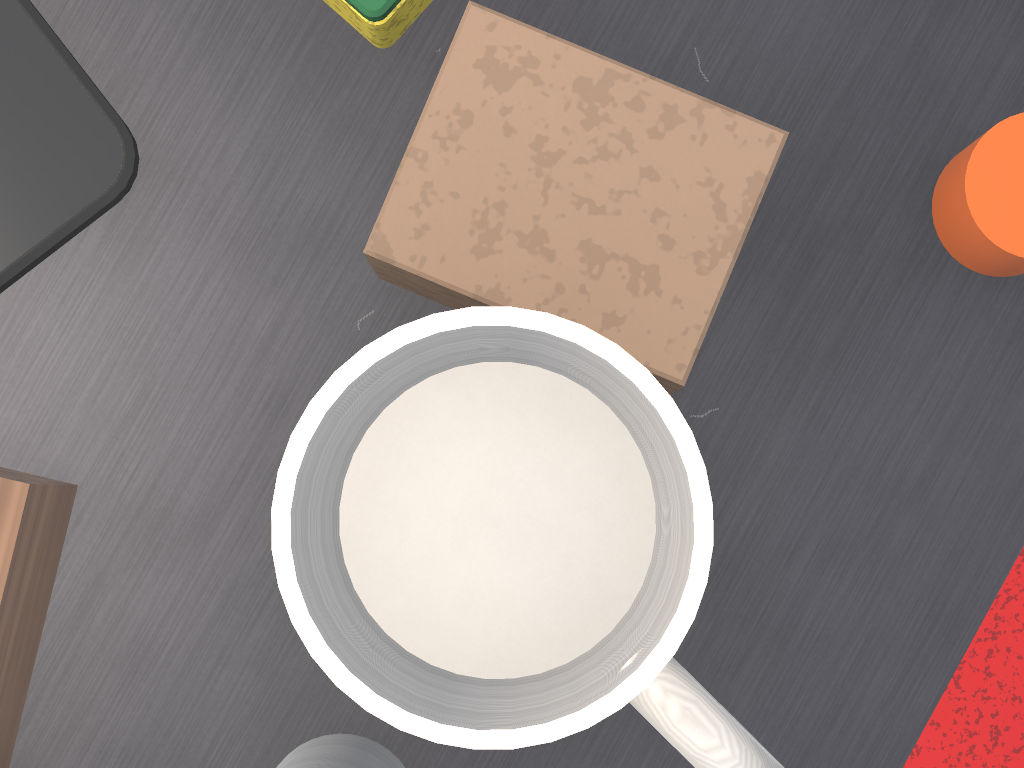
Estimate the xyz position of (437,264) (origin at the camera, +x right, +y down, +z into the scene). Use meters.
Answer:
(-0.013, -0.021, 0.388)

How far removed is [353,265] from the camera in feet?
1.43

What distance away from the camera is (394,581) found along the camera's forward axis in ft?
1.41

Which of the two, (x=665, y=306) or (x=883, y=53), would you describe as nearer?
(x=665, y=306)

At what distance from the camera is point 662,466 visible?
0.39 m

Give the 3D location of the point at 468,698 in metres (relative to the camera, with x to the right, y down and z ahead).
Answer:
(-0.008, 0.055, 0.383)

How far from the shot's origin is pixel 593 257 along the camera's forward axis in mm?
388

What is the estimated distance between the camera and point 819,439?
43.4 centimetres

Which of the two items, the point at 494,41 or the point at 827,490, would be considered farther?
the point at 827,490

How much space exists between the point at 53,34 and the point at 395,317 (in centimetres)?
8.7

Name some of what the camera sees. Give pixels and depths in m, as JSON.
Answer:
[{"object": "box", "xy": [573, 192], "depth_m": 0.389}]

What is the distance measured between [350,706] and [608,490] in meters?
0.07

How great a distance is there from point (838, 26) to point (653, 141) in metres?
0.07

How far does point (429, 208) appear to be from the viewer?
0.39 metres

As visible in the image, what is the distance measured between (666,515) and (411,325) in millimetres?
81

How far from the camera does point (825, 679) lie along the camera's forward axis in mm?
432

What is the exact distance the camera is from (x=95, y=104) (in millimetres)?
430
